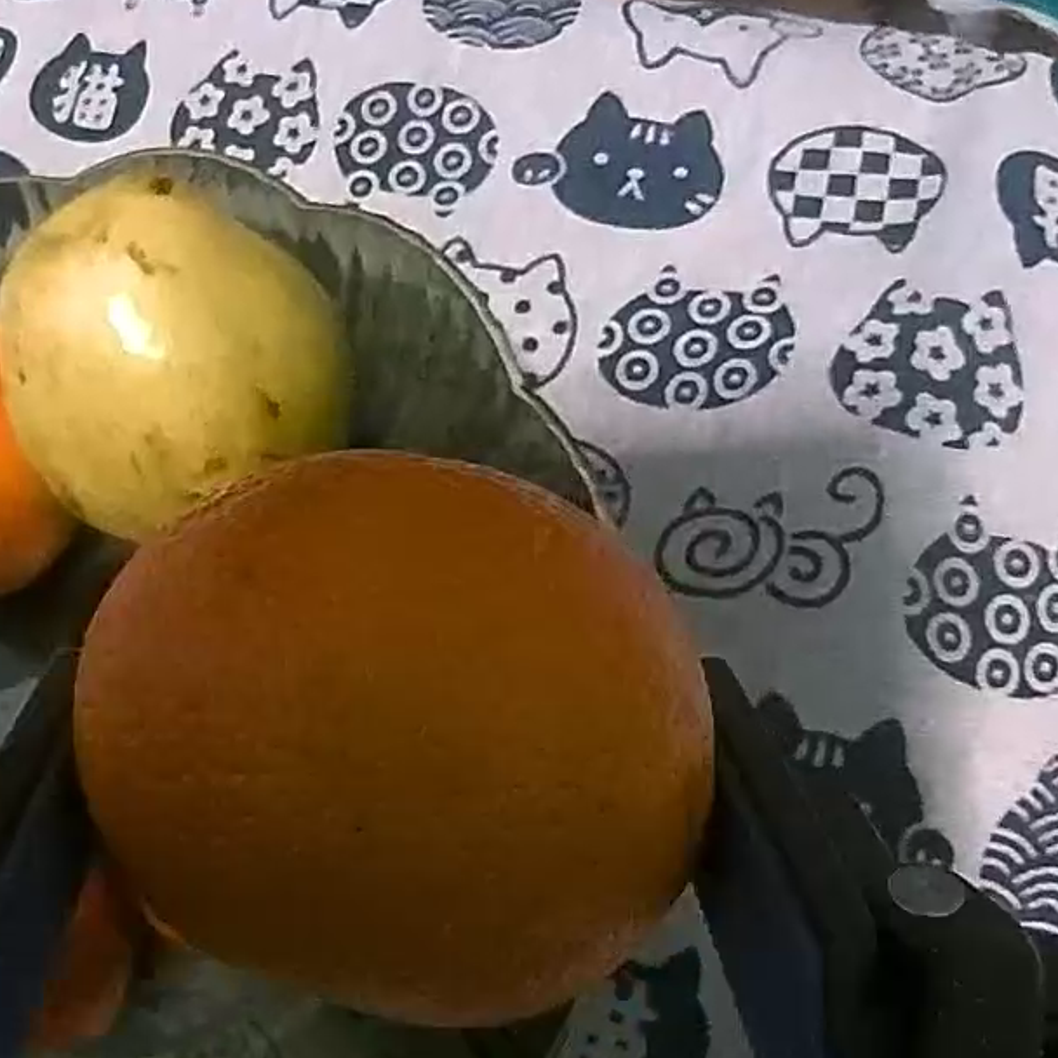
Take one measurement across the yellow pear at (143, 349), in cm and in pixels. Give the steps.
True size ≈ 6.0 cm
Opposite edges: (7, 415), (308, 271)
Size in pixels = √((308 − 7)² + (415 − 271)²) = 334 px
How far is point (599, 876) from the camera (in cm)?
8.4
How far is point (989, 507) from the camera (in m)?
0.18
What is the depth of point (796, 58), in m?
0.23
